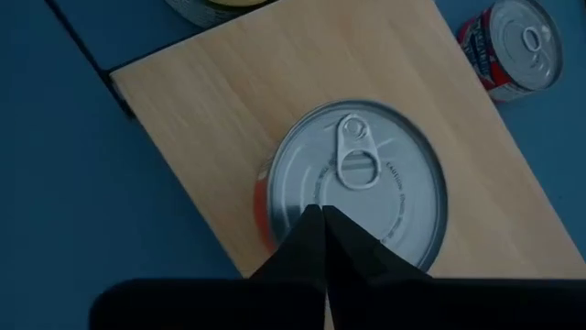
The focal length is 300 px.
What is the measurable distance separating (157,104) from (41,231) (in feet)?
0.297

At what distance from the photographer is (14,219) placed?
0.144 metres

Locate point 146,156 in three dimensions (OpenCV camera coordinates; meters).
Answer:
(-0.083, -0.006, 0.166)

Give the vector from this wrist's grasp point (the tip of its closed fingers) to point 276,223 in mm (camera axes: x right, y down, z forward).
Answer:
(-17, 2, 1)

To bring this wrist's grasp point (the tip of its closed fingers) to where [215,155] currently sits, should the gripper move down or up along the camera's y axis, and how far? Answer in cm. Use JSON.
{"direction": "up", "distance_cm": 2.3}

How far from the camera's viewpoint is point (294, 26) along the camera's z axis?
0.519ft

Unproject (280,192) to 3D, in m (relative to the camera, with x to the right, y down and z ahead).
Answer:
(-0.006, 0.009, 0.112)

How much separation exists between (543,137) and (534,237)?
0.447 ft

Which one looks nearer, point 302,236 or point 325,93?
point 302,236

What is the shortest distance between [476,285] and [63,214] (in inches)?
7.12

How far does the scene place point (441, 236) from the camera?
0.126 meters

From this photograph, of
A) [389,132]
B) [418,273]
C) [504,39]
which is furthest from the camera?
[504,39]

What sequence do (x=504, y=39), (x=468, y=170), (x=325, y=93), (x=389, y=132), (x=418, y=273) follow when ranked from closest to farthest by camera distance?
(x=418, y=273) → (x=389, y=132) → (x=325, y=93) → (x=468, y=170) → (x=504, y=39)

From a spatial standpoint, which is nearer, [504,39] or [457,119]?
[457,119]

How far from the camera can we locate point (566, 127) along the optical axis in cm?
29.5

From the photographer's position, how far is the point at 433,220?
12.7 cm

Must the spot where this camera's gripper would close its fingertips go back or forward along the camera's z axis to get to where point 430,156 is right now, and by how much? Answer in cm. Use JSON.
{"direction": "forward", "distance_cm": 2.1}

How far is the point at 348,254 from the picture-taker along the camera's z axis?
0.069m

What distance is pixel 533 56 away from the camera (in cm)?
24.5

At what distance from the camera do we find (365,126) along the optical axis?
122 millimetres

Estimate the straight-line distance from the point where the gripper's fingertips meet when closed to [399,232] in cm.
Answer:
3.5

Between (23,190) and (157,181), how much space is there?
61 mm

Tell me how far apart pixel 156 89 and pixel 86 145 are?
6.2 cm

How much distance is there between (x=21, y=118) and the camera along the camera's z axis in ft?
0.493

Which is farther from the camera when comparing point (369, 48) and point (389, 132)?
point (369, 48)

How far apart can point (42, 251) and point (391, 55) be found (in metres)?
0.214

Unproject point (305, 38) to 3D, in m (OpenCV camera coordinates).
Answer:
(0.005, -0.069, 0.159)
